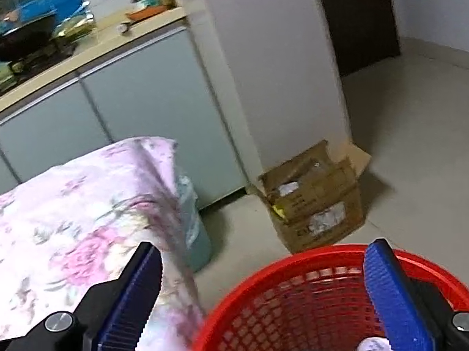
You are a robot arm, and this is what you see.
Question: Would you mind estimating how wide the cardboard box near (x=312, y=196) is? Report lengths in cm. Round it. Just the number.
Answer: 30

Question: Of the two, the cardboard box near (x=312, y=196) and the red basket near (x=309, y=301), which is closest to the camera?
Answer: red basket

